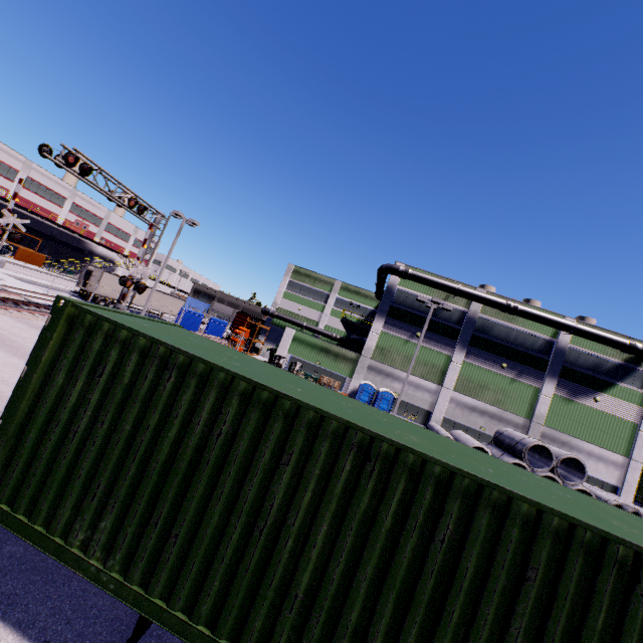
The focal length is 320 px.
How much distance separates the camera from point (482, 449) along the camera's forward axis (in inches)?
973

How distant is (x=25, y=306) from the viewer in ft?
64.0

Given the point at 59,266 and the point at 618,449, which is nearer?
the point at 618,449

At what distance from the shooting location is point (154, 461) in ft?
10.6

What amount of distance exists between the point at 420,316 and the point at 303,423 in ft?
97.9

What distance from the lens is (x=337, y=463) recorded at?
9.80ft

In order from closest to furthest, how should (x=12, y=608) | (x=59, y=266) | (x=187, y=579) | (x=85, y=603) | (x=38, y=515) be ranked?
(x=187, y=579) → (x=38, y=515) → (x=12, y=608) → (x=85, y=603) → (x=59, y=266)

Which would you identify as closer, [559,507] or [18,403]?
[559,507]

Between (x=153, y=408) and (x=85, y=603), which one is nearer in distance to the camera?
(x=153, y=408)

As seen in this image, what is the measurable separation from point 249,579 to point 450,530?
1.88 metres

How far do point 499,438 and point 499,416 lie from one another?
2899 mm

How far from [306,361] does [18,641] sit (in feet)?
94.1

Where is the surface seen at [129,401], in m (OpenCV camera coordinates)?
(-2.02, 0.84, 3.38)

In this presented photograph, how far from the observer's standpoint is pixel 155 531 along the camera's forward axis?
315 cm

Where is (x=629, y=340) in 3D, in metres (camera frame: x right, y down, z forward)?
(25.89, 1.56, 27.03)

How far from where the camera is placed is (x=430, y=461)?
2.87 metres

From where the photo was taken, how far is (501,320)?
30172 millimetres

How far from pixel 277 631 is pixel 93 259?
77312mm

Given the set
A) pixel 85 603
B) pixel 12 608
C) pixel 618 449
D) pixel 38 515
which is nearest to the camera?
pixel 38 515

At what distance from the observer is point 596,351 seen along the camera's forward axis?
28.7 metres

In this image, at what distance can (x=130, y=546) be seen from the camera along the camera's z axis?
10.4 feet

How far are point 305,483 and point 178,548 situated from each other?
142cm

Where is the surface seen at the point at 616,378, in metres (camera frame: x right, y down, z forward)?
(25.97, 5.00, 28.31)
